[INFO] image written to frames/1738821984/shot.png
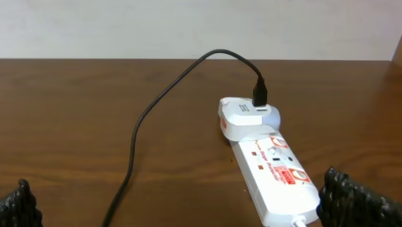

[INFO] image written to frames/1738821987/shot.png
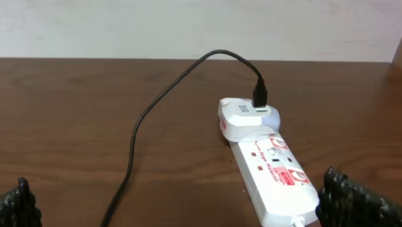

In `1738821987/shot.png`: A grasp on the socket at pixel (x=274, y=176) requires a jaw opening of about 6.5 centimeters.
